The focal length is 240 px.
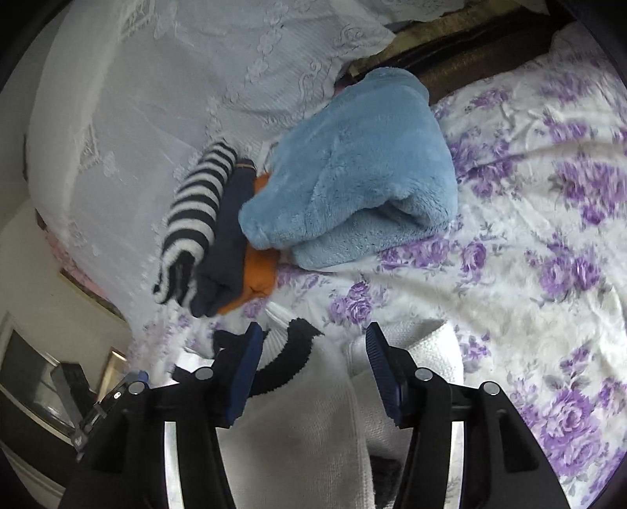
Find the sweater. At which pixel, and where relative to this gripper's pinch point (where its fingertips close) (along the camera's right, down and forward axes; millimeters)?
(306, 423), offset (-6, 56, -9)

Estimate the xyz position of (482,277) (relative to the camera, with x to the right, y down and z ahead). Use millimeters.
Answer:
(96, 6, 114)

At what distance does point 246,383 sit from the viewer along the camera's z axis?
0.280 ft

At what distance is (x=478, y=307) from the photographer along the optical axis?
0.347 feet

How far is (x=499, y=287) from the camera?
10.2 cm

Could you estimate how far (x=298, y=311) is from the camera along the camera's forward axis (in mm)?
224

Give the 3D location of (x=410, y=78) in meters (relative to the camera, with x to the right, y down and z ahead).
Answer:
(0.117, -0.231, 0.211)

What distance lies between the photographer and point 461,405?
2.41 inches

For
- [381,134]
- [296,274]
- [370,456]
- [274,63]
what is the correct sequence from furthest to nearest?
[274,63] → [296,274] → [381,134] → [370,456]

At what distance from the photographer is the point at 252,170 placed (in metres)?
0.376

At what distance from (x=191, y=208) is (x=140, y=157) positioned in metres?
0.464

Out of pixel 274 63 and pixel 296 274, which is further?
pixel 274 63

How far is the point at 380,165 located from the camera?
0.132m

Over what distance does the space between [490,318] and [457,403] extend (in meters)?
0.058

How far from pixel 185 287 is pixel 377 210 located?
0.884 feet

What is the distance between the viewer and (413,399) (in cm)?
6.9

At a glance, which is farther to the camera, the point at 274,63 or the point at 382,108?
the point at 274,63

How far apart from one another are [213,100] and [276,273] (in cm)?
38.8
